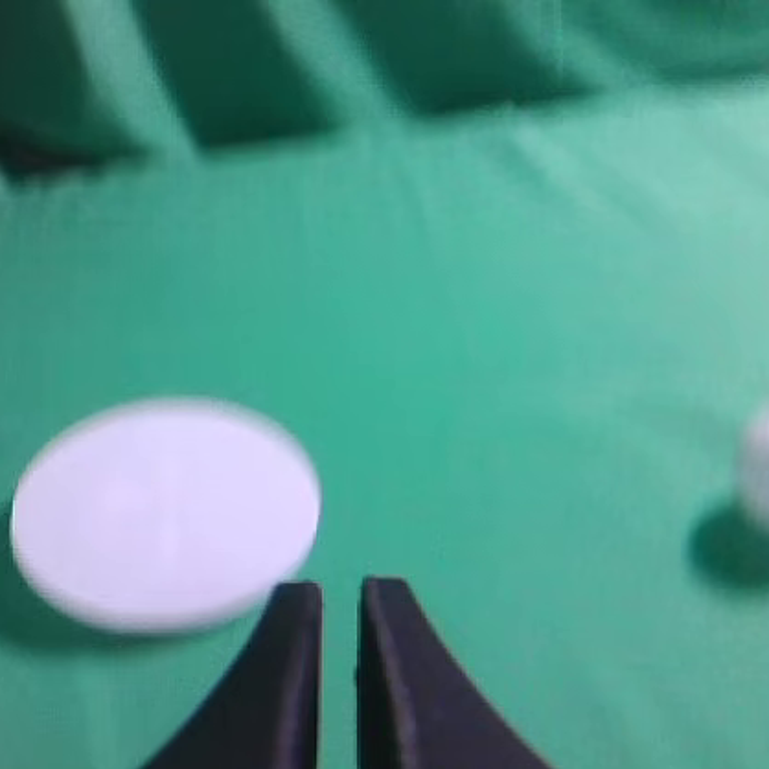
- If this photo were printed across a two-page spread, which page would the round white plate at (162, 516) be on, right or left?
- left
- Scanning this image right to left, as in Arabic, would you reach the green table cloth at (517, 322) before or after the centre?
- before
